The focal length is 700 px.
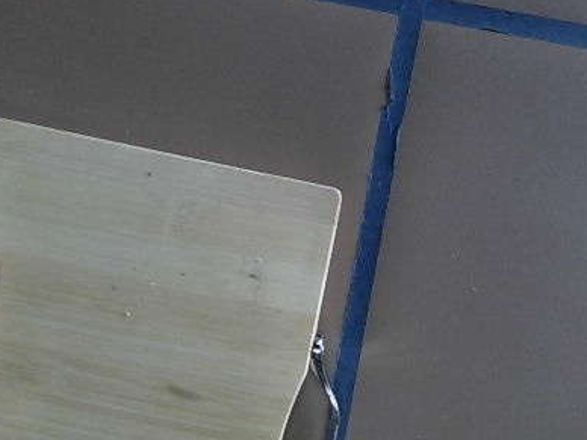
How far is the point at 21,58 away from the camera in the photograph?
1.048ft

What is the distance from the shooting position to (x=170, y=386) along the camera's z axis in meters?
0.31

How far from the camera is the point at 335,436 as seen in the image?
1.030 ft

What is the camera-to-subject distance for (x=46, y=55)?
1.045ft

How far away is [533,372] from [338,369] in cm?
8.8

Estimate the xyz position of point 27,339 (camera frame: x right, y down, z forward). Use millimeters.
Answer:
(-113, 51, 311)

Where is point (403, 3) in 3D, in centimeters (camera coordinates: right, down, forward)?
(4.8, -9.5, 30.5)

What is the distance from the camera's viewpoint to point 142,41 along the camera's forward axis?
1.033 ft

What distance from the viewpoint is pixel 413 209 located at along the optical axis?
0.31 metres

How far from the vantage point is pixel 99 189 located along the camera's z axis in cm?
30.8

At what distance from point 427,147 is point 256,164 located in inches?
2.99

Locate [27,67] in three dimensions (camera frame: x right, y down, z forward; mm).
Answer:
(-115, -66, 319)

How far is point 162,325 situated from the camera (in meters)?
0.31

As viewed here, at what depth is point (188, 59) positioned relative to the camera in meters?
0.31

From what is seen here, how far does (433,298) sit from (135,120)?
15.3cm

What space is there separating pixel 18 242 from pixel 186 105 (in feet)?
0.30

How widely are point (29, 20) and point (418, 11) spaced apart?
0.554ft

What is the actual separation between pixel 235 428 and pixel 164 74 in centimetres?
15.7
